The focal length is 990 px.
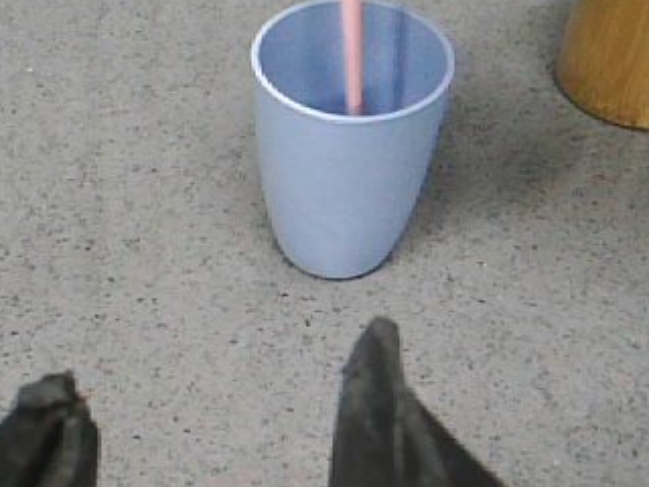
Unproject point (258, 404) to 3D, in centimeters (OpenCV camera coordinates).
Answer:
(-2.6, 6.4, 39.8)

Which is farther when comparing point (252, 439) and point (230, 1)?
point (230, 1)

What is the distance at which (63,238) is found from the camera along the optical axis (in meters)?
0.452

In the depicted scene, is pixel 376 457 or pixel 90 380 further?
pixel 90 380

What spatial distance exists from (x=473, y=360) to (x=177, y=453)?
0.420ft

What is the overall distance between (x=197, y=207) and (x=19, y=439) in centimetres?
37.5

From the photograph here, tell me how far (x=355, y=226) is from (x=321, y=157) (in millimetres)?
44

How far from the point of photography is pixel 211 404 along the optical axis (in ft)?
1.301

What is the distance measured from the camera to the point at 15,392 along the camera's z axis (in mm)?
395

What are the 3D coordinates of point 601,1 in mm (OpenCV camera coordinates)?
(132, -117, 494)

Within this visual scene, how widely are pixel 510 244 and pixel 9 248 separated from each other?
0.753 ft

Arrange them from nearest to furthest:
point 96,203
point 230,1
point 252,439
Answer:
point 252,439
point 96,203
point 230,1

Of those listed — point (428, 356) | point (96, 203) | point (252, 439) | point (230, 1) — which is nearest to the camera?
point (252, 439)

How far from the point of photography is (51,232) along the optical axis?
454mm

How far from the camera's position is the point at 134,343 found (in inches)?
16.32

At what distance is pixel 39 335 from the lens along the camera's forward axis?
414 millimetres

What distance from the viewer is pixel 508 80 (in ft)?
1.794

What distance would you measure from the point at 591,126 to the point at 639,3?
0.070 m

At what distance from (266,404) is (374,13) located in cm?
16.5

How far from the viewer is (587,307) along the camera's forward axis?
443mm

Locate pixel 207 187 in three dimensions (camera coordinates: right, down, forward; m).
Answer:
(-0.057, -0.027, 0.480)

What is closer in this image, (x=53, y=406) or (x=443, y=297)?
(x=53, y=406)

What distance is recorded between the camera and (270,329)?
1.390ft
